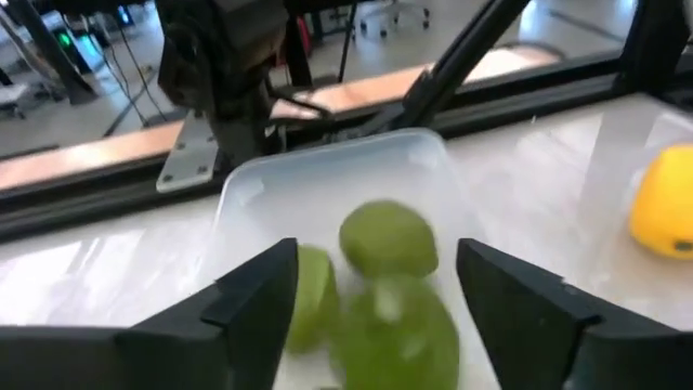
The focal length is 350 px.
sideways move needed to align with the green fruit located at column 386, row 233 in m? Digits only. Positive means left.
-0.009
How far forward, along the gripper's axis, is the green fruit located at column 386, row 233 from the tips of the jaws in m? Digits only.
0.073
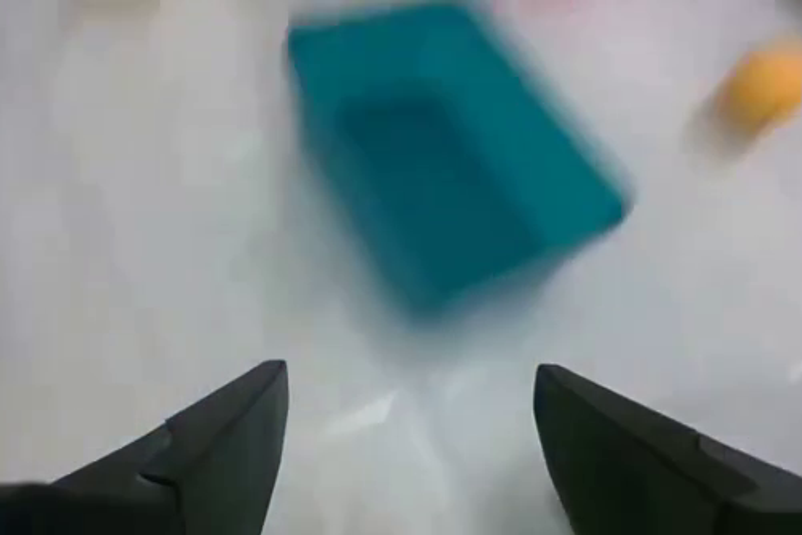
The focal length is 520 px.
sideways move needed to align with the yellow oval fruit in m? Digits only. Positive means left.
-0.276
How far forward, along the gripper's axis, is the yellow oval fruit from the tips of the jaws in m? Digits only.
0.299
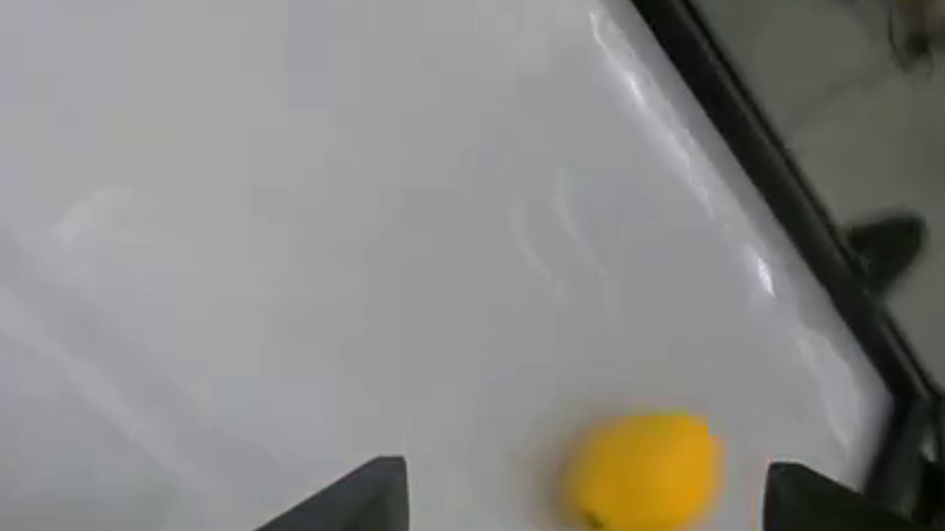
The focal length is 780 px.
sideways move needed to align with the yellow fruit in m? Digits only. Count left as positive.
-0.035
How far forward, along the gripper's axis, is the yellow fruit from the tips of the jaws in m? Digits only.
0.166
